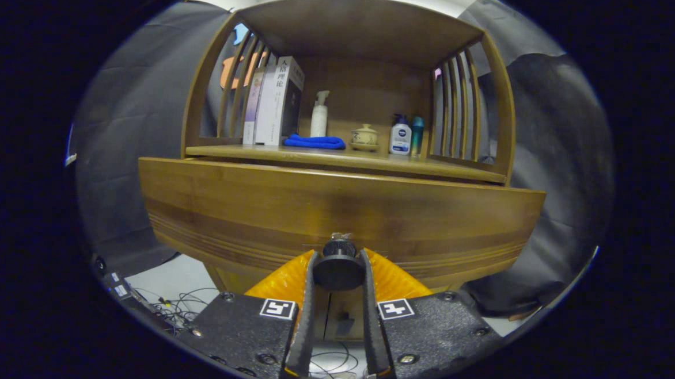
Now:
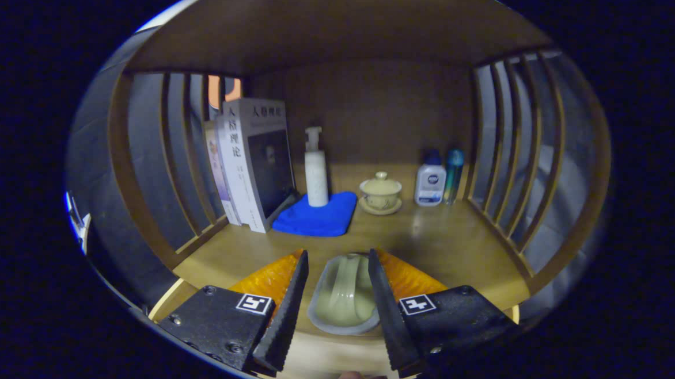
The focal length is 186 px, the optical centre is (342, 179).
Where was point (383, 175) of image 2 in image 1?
[368, 125]
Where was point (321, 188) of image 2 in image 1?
[322, 129]
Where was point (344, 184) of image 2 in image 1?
[337, 134]
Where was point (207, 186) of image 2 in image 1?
[240, 108]
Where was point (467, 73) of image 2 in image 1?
[428, 72]
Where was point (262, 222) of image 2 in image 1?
[278, 136]
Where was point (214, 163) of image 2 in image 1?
[253, 93]
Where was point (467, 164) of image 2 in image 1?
[427, 130]
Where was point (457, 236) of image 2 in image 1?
[423, 159]
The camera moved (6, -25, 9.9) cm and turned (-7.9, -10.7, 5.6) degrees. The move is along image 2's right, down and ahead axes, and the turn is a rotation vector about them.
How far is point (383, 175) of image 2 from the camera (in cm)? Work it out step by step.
Same point in image 1: (368, 125)
Lens distortion: too large to triangulate
Depth by eye ≈ 37.4 cm
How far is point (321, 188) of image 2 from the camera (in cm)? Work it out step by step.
Same point in image 1: (322, 129)
Lens distortion: too large to triangulate
Depth by eye ≈ 39.2 cm
